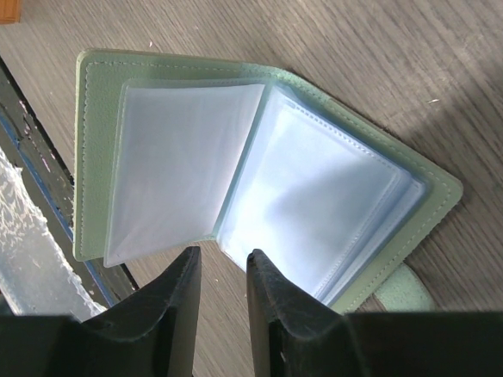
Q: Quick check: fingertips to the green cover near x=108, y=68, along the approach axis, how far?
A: 0.027 m
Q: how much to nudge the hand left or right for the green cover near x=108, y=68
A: 0.035 m left
